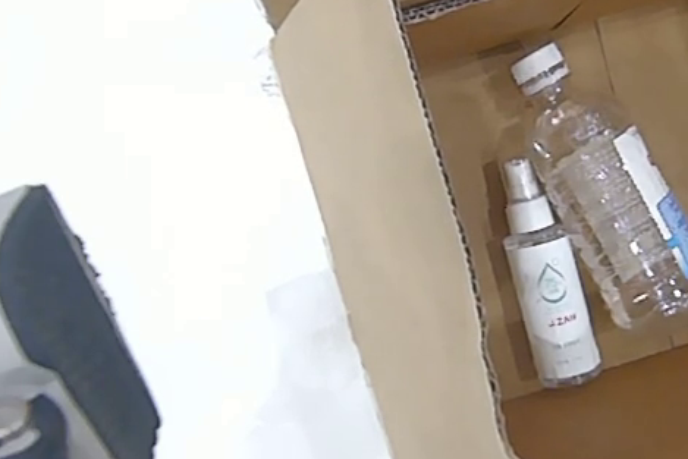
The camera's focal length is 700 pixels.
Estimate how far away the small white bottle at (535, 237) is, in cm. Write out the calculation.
Real size: about 14.0 cm
Edges: (515, 157), (574, 384)
Size in pixels = sqrt((574 - 515)^2 + (384 - 157)^2) = 235 px
Depth = focal length * real size / size in pixels = 700 * 14.0 / 235 = 41.7 cm
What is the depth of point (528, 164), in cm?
42.1
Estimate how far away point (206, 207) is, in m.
0.44
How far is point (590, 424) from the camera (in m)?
0.38
